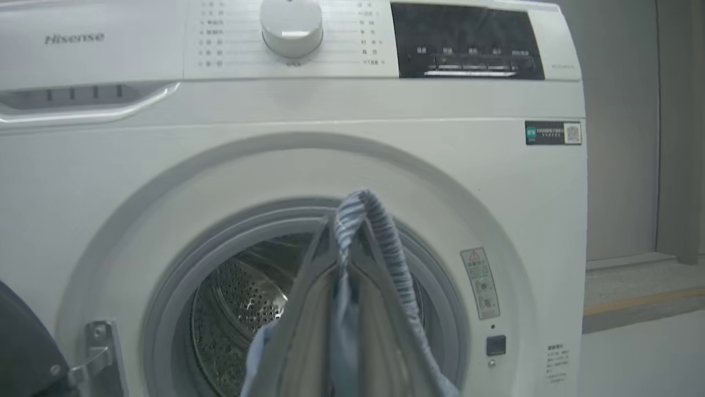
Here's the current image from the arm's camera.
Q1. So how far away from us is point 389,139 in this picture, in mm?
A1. approximately 245 millimetres

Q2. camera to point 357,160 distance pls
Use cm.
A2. approximately 25.7 centimetres

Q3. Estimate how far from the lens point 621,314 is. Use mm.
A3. approximately 1009 millimetres

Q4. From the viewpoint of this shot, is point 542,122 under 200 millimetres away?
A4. no

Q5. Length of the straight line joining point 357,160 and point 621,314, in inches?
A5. approximately 55.3 inches

